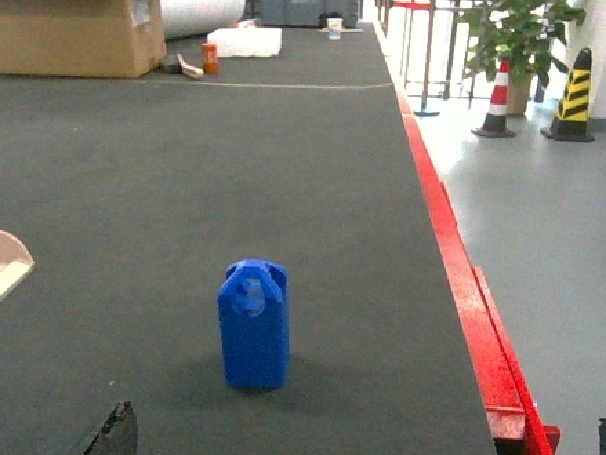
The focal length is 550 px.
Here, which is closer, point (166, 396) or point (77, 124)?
point (166, 396)

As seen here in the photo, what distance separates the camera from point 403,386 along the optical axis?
1.375 ft

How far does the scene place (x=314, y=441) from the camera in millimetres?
369

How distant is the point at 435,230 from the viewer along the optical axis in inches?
27.81

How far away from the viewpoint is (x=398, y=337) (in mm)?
477

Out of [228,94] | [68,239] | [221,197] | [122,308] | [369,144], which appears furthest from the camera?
[228,94]

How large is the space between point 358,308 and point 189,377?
0.570 feet

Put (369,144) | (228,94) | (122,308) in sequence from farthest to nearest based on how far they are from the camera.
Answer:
(228,94) → (369,144) → (122,308)

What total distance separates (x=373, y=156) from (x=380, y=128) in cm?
17.8

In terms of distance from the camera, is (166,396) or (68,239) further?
(68,239)

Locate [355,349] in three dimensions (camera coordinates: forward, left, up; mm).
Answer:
(462, -45, -104)

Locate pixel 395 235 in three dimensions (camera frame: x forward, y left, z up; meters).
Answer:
(0.683, -0.114, -0.010)

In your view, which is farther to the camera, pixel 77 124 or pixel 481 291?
pixel 77 124

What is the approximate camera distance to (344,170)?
0.911 m

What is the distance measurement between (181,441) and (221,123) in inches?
34.56

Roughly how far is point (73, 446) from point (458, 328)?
1.468 feet

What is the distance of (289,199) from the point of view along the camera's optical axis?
2.608 feet

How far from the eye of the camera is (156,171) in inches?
35.25

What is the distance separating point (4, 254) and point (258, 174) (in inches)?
15.84

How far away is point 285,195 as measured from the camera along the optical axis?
807mm

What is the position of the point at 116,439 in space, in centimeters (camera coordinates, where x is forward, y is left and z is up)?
(9.1, 3.1, -3.6)

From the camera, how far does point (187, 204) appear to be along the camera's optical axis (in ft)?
2.528

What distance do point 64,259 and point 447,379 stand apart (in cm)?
43.2
